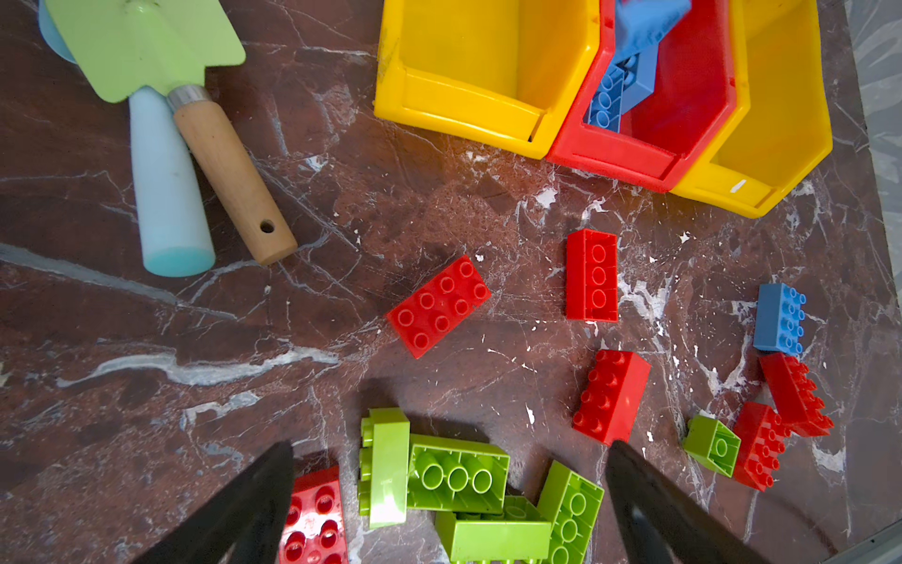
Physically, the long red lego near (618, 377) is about 62 millimeters in length.
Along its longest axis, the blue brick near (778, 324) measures 64 millimeters.
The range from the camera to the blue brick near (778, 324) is 310 millimeters.
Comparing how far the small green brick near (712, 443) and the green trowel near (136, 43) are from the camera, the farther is the small green brick.
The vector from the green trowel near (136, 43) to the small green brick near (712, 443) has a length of 452 millimeters.
